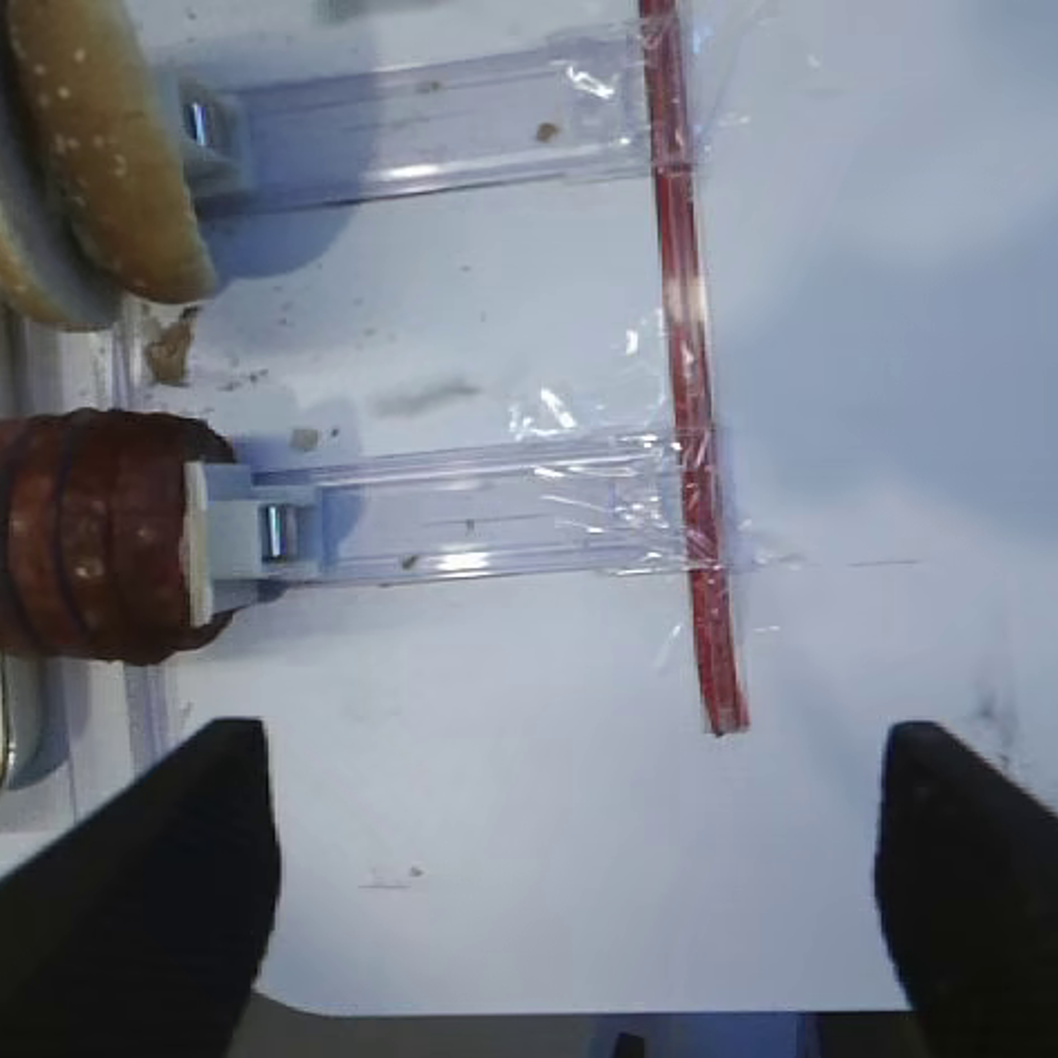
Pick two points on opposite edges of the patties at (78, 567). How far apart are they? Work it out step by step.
Actual size ≈ 6.1 cm
Endpoints: (75, 656), (85, 410)
Apparent size = √((85 - 75)² + (656 - 410)²) = 246 px
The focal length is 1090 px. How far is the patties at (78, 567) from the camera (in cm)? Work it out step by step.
Depth = focal length · actual size / apparent size = 1090 · 6.1 / 246 = 27.0 cm
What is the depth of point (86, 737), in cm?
32.6
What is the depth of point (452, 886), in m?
0.310
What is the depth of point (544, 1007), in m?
0.306
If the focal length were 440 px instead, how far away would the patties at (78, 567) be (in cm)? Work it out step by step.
Depth = focal length · actual size / apparent size = 440 · 6.1 / 246 = 10.9 cm
